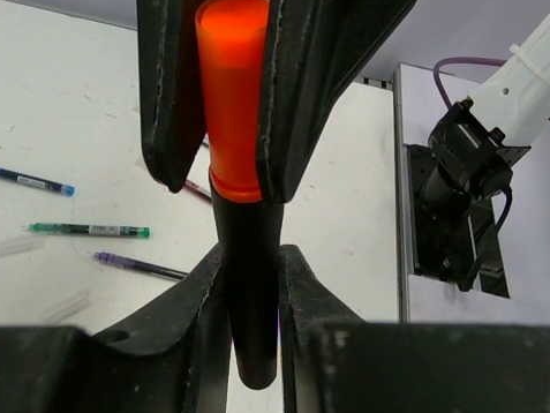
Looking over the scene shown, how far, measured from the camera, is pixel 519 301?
50.5 centimetres

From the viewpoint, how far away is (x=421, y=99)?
27.08 inches

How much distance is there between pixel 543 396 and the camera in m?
0.031

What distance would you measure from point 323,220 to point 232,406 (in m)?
0.226

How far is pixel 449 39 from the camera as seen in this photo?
691 mm

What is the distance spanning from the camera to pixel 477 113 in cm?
43.4

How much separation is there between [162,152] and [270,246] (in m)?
0.042

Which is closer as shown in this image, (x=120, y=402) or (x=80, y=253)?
(x=120, y=402)

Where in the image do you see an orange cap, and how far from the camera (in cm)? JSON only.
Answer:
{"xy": [233, 96], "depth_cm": 7.9}

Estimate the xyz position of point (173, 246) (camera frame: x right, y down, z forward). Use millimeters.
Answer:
(-105, 41, 468)

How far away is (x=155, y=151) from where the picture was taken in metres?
0.078

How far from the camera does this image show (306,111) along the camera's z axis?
0.080 m

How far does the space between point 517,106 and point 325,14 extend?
39.1 cm

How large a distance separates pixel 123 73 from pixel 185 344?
61.4cm

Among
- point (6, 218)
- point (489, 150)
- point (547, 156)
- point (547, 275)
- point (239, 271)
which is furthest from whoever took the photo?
point (547, 156)

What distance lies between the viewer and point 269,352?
0.140m

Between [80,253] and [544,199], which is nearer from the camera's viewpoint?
[80,253]

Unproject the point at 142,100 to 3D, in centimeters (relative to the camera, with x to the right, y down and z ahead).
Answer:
(-2.3, -1.8, 7.8)
